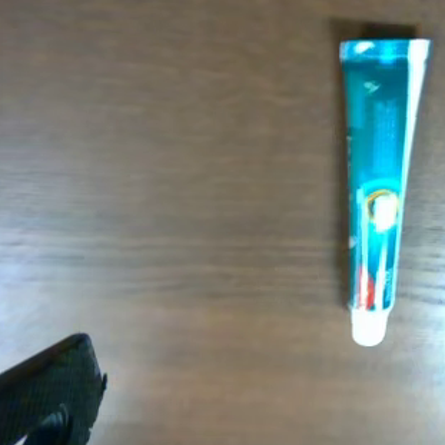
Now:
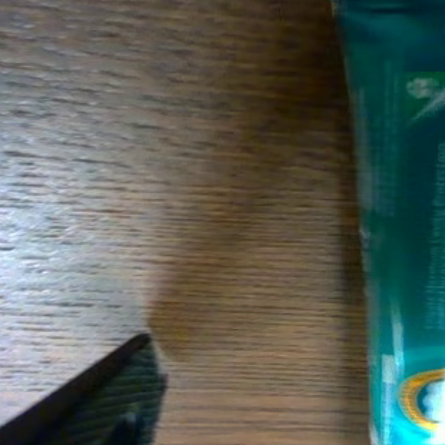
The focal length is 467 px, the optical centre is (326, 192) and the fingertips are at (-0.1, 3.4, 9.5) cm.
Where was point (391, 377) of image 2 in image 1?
[357, 195]
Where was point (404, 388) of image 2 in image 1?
[364, 202]
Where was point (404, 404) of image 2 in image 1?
[365, 210]
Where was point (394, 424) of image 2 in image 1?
[361, 221]
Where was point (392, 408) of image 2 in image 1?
[358, 211]
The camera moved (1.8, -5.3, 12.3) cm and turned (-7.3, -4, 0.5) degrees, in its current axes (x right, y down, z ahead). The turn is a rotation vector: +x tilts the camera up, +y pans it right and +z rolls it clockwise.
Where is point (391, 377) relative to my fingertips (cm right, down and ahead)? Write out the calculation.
Same point in image 1: (357, 195)
Lens distortion: small
Corrected for the turn = (357, 195) rotated by (7.3, 4, -0.5) degrees = (390, 135)
Shift in y = 135 - 377 = -242 px
Pixels from centre = 135 - 192 = -57 px
Depth = (focal length · move down - pixels from centre · move ahead) / shift = (467 · (-5.3) - (-57) · 12.3) / (-242) = (-2475.1 - (-701.1)) / (-242) = -1774 / (-242) = 7.3 cm
Right of the camera = (x - centre x) · depth / focal length = (391 - 326) · 7.3 / 467 = 1.0 cm
Down from the camera = (y - centre y) · depth / focal length = (377 - 192) · 7.3 / 467 = 2.9 cm
Offset = (right, down, depth) - fingertips = (1.0, 2.9, 7.3) - (-0.1, 3.4, 9.5) = (1.1, -0.5, -2.2) cm
Between the fingers? maybe
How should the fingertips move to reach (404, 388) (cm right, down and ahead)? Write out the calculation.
Same point in image 1: (364, 202)
Lens distortion: small
Corrected for the turn = (364, 202) rotated by (7.3, 4, -0.5) degrees = (397, 142)
Shift in y = 142 - 388 = -246 px
Pixels from centre = 142 - 192 = -50 px
Depth = (focal length · move down - pixels from centre · move ahead) / shift = (467 · (-5.3) - (-50) · 12.3) / (-246) = (-2475.1 - (-615)) / (-246) = -1860.1 / (-246) = 7.6 cm
Right of the camera = (x - centre x) · depth / focal length = (404 - 326) · 7.6 / 467 = 1.3 cm
Down from the camera = (y - centre y) · depth / focal length = (388 - 192) · 7.6 / 467 = 3.2 cm
Offset = (right, down, depth) - fingertips = (1.3, 3.2, 7.6) - (-0.1, 3.4, 9.5) = (1.4, -0.2, -1.9) cm
Between the fingers? maybe
